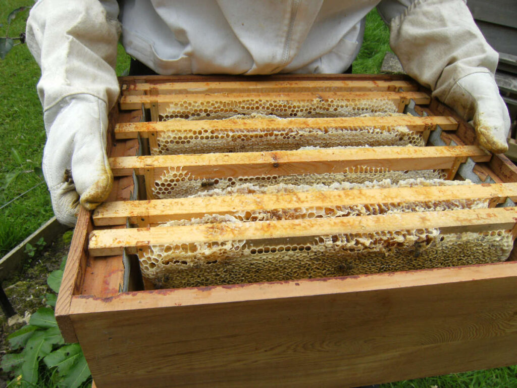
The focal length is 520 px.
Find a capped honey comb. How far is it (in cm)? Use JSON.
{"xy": [322, 248], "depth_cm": 52.7}
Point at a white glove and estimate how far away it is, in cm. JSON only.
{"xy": [77, 156], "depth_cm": 53.9}
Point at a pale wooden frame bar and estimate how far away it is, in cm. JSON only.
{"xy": [301, 160], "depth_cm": 59.2}
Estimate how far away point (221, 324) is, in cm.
47.0
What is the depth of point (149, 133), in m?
0.63
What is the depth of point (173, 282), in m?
0.54
